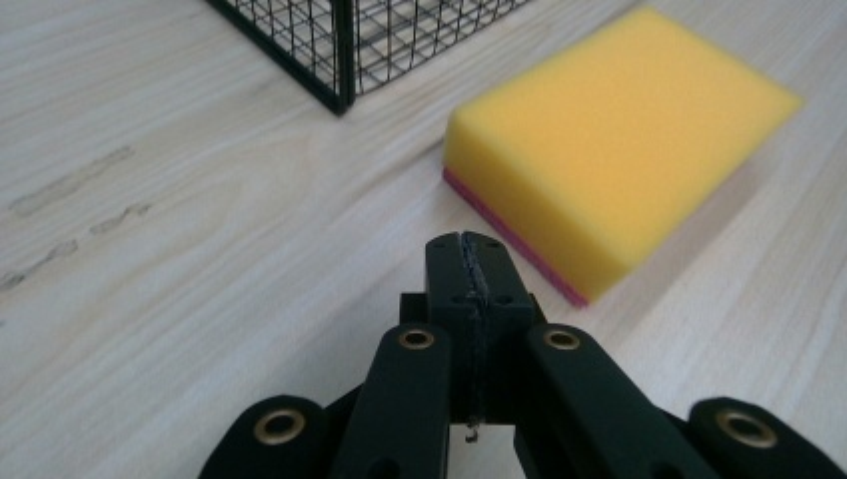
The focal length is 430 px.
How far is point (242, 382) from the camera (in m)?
0.12
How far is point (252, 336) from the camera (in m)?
0.12
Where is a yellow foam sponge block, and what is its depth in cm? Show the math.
Location: (598, 144)
Edges: (548, 62), (692, 209)
Span in the image = sqrt((692 - 548)**2 + (209 - 62)**2) = 206 px
Actual span ~ 6.8 cm
Depth = focal length * actual span / span in the image = 430 * 6.8 / 206 = 14.2 cm
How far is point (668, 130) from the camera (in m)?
0.14
